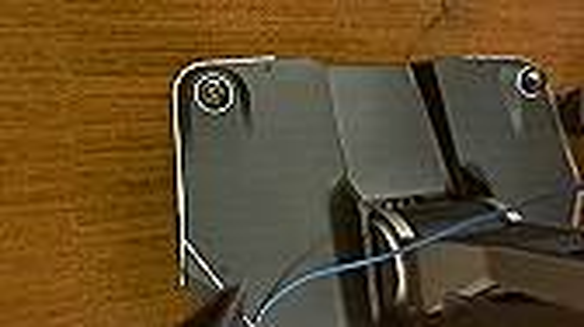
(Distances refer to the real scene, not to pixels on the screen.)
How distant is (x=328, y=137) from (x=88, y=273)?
0.502 meters

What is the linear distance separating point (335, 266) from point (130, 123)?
460 millimetres

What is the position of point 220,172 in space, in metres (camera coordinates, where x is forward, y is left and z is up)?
(0.423, 0.095, -0.011)

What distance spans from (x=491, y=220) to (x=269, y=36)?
54.2 cm

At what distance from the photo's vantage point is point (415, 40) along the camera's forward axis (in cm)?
69.0

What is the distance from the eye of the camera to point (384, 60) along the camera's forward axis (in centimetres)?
65.7

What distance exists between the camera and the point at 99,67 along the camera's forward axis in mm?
634

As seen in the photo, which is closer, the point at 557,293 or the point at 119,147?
the point at 557,293

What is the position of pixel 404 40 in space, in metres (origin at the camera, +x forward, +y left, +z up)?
(0.685, -0.246, 0.269)

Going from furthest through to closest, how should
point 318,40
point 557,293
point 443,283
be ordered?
point 318,40 → point 443,283 → point 557,293

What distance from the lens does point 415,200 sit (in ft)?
1.635

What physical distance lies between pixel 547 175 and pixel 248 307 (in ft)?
1.749

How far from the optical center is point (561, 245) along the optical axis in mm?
263

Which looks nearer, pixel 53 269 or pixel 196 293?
pixel 196 293

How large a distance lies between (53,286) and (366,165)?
610 mm

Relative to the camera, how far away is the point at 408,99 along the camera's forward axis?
544 mm

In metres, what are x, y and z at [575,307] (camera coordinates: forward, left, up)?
(0.201, -0.181, -0.092)

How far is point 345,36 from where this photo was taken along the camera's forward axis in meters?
0.698

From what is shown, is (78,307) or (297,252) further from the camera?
(78,307)

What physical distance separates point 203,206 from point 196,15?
454mm

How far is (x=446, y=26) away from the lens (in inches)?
34.34

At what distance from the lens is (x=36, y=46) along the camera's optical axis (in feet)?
2.098

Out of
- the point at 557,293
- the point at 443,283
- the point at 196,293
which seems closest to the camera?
the point at 557,293
